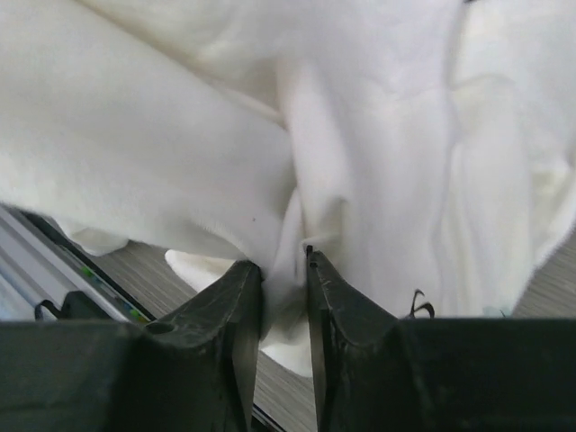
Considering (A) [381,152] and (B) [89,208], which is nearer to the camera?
(B) [89,208]

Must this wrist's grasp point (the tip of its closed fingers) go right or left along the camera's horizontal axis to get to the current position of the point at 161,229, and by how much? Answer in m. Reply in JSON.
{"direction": "left", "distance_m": 0.044}

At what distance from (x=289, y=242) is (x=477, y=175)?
11.9 cm

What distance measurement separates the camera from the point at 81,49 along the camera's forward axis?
145 mm

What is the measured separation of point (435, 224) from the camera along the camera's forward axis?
20.3cm

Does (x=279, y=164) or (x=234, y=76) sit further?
(x=234, y=76)

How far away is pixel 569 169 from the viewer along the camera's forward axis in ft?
0.63

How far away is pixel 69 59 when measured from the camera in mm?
143

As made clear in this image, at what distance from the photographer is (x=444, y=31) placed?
21.2 cm

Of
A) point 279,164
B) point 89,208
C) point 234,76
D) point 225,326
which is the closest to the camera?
point 225,326

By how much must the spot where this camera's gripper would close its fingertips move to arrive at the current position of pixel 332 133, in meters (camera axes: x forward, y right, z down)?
(0.025, 0.021, -0.054)

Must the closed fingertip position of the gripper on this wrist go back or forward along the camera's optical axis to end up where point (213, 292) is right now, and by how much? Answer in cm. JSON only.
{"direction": "back", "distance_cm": 5.0}

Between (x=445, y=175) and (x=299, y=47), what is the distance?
103mm

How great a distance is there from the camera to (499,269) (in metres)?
0.20

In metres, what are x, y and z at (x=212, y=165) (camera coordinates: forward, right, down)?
(0.154, -0.030, -0.020)

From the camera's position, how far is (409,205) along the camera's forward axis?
0.671ft

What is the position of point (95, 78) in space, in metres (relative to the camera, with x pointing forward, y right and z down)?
(0.145, -0.072, -0.051)

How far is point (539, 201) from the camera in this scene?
7.76 inches

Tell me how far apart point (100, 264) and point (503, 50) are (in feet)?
1.18

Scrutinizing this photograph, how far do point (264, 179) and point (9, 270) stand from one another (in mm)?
404

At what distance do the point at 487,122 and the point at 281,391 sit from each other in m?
0.21

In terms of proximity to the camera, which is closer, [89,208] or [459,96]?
[89,208]

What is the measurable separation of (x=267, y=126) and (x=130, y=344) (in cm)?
14.5

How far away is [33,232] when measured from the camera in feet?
1.36

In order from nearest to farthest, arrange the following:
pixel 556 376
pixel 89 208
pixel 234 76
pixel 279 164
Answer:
pixel 556 376 < pixel 89 208 < pixel 279 164 < pixel 234 76

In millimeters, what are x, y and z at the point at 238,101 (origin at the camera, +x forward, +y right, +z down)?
(183, -23, -54)

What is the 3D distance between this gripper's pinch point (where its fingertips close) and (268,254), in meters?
0.01
